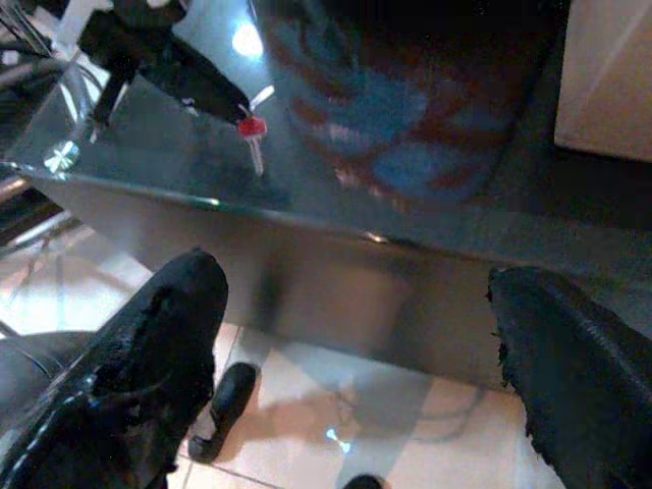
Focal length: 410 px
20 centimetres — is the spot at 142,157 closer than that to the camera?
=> no
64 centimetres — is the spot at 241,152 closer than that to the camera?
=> yes
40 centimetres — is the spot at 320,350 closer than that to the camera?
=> no
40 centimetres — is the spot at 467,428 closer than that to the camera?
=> no
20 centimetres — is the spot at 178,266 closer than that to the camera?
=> yes
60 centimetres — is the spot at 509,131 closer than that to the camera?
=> yes
